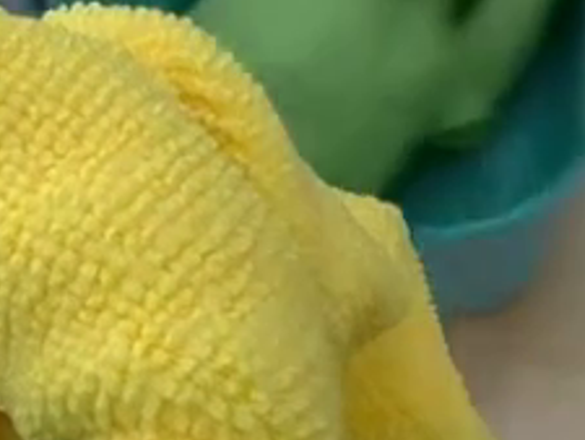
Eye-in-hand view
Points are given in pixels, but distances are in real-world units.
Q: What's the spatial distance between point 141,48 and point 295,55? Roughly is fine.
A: 24 cm
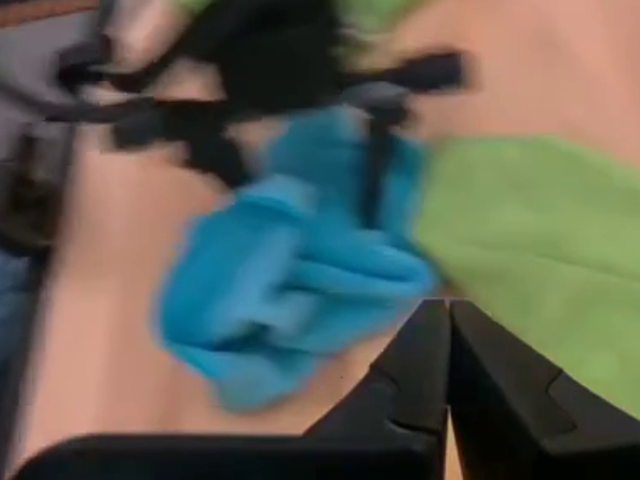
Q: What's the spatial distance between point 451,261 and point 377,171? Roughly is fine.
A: 6 cm
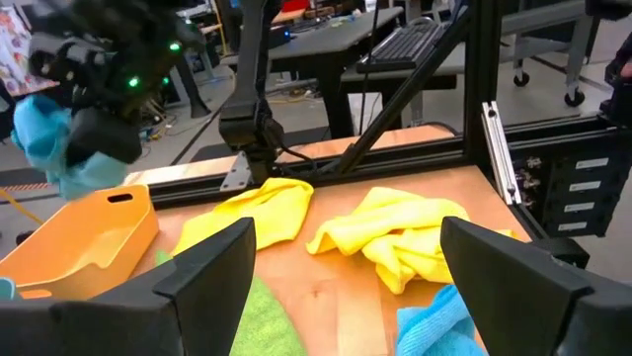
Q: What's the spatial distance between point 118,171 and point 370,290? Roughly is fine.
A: 30 cm
